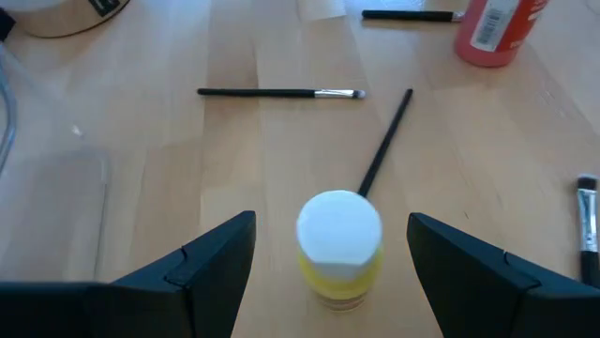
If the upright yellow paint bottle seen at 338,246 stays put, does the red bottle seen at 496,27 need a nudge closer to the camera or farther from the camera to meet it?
closer
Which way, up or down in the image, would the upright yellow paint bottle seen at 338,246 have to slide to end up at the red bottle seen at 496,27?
up
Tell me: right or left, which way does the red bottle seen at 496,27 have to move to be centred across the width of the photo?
left
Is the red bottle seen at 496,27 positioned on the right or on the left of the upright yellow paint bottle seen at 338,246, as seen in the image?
right
